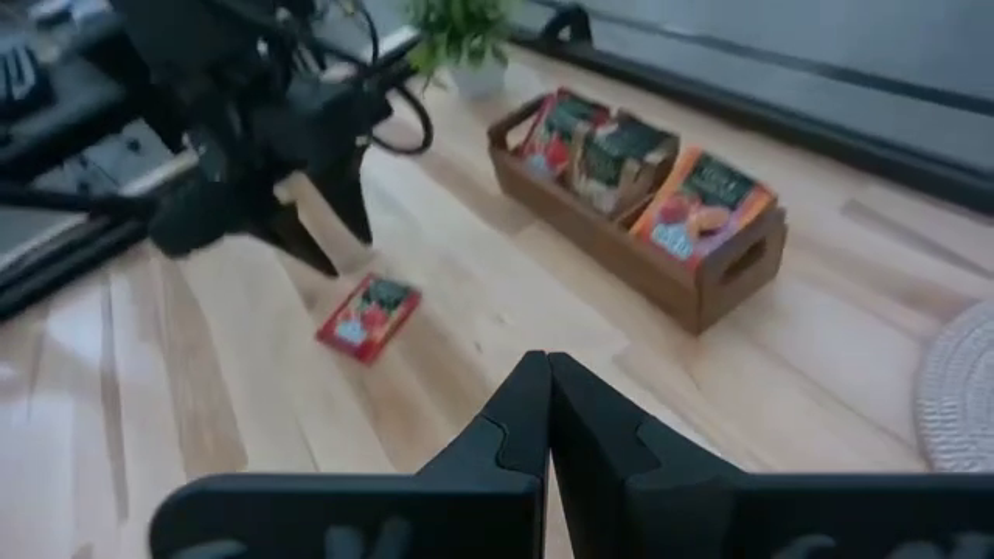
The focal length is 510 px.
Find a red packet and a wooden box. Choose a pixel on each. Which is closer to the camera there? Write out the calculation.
Red packet: at (364, 323), depth ≈ 41.8 cm
Wooden box: at (699, 294), depth ≈ 30.3 cm
Depths: 30.3 < 41.8
Closer: wooden box
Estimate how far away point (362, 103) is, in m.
0.31
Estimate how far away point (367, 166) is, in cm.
58.3
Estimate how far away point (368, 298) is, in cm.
43.6
